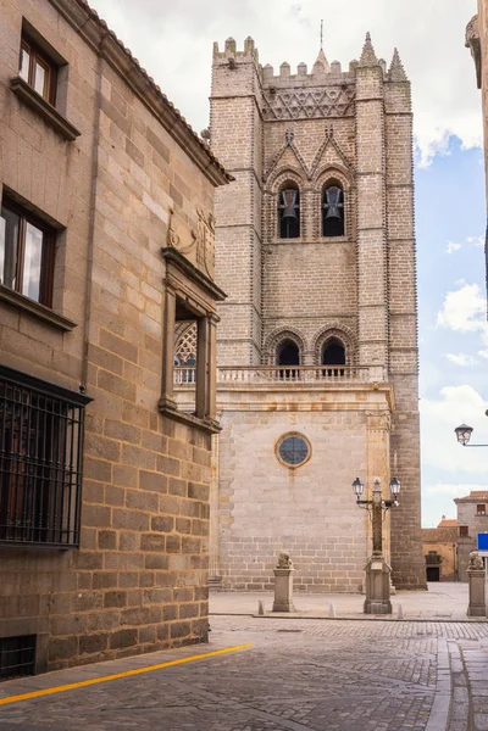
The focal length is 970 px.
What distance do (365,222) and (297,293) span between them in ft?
14.1

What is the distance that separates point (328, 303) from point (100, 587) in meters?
33.7

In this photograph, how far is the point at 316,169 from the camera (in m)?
44.5

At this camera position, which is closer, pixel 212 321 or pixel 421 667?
pixel 421 667

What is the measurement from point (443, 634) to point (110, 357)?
8.41 m

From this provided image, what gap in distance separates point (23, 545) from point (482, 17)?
10.8 m

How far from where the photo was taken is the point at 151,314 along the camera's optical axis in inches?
448

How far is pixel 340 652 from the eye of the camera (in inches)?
464

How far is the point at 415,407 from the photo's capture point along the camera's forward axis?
39750 mm

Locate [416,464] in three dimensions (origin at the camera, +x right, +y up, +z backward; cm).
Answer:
(692, -399, -3875)

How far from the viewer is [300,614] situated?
64.8ft

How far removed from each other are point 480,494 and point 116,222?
71.9 m

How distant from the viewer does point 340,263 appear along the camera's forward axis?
141ft

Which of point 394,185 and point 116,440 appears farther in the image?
point 394,185

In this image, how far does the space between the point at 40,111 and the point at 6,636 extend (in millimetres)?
4798

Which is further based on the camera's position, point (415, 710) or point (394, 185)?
point (394, 185)

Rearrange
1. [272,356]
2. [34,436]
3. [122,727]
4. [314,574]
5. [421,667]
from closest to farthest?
[122,727] < [34,436] < [421,667] < [314,574] < [272,356]

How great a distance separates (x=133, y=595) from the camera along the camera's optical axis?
10.4 m

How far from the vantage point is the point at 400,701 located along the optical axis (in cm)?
765

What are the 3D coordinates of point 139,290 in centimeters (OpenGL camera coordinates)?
(-119, 86, -1105)

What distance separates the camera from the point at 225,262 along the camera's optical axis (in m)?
41.5

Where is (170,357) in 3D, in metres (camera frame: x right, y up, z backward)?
(-0.89, 0.10, -11.64)

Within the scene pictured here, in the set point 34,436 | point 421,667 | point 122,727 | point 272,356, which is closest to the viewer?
point 122,727
